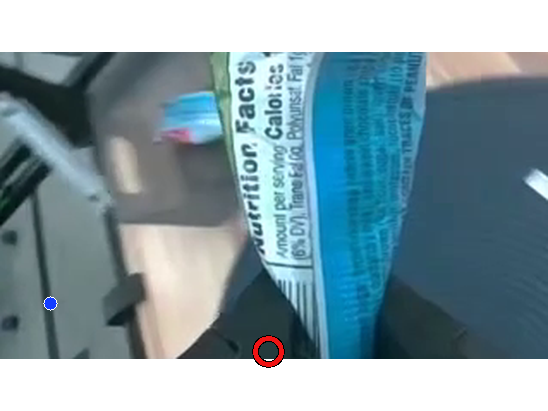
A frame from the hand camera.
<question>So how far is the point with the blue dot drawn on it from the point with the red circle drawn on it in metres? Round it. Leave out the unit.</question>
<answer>2.36</answer>
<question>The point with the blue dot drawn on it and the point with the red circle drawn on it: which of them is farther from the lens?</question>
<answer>point with the blue dot drawn on it</answer>
